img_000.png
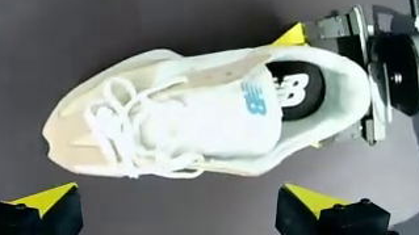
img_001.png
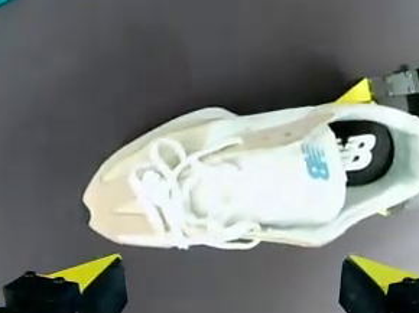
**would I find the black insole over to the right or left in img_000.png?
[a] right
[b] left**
[a]

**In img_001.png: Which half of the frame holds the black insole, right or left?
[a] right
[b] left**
[a]

